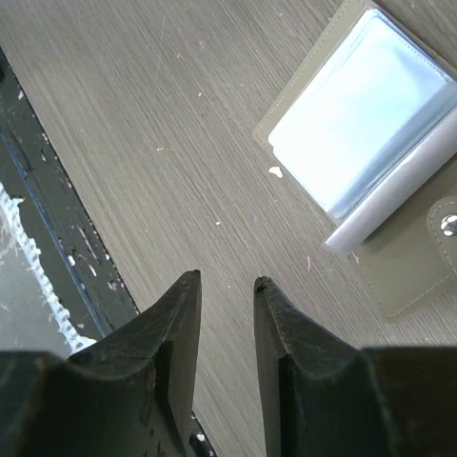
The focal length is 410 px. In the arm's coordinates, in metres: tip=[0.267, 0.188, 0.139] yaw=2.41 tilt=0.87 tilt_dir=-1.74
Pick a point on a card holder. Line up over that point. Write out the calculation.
Card holder: pixel (430, 173)
Where the gripper would land: (327, 237)
Gap right in the picture ~ 0.052 m
Gap up in the picture ~ 0.038 m
Picture right, in the arm's axes = (cos(yaw), sin(yaw)) = (cos(2.41), sin(2.41)) = (-0.744, 0.668)
Picture up, in the arm's axes = (-sin(yaw), cos(yaw)) = (-0.668, -0.744)
Move = gap right * picture right + gap up * picture up = 0.052 * (-0.744, 0.668) + 0.038 * (-0.668, -0.744) = (-0.064, 0.006) m
Target = tip + move = (0.267, 0.188) + (-0.064, 0.006) = (0.203, 0.194) m
Length of the move = sqrt((-0.064)**2 + 0.006**2) = 0.064 m
Lined up before the move (within 0.02 m)? 0.064 >= 0.02, so no
